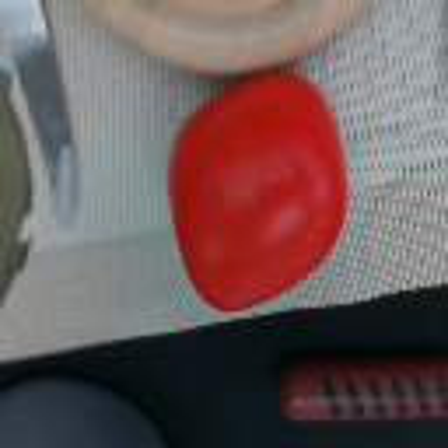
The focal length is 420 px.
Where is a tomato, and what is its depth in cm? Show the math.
Position in the image: (260, 190)
Edge pixels: (173, 218), (346, 161)
Size in pixels = √((346 − 173)² + (218 − 161)²) = 182 px
Physical size ≈ 5.4 cm
Distance = focal length × physical size ÷ size in pixels = 420 × 5.4 ÷ 182 = 12.5 cm
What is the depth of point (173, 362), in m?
0.199
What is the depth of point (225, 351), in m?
0.197
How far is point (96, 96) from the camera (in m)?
0.145
